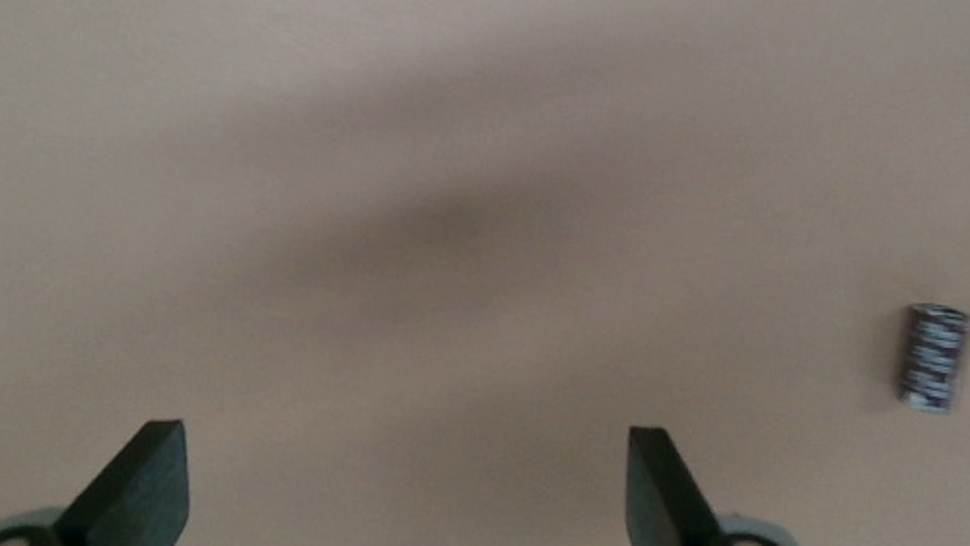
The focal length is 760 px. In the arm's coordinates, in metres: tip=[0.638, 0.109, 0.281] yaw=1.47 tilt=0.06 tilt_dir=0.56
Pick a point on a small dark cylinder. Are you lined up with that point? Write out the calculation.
Small dark cylinder: pixel (935, 360)
Going straight down, the gripper lands at: (421, 195)
Offset right in the image ≈ 0.308 m
Offset up in the image ≈ -0.103 m
Image right, in the arm's axes = (cos(yaw), sin(yaw)) = (cos(1.47), sin(1.47)) = (0.101, 0.995)
Image up, in the arm's axes = (-sin(yaw), cos(yaw)) = (-0.995, 0.101)
Move = offset right × image right + offset up × image up = 0.308 × (0.101, 0.995) + (-0.103) × (-0.995, 0.101) = (0.134, 0.296) m
Goal = tip + move = (0.638, 0.109) + (0.134, 0.296) = (0.772, 0.405) m
Distance to move = √(0.134² + 0.296²) = 0.325 m
Lined up (within 0.02 m)? 0.325 ≥ 0.02, so no
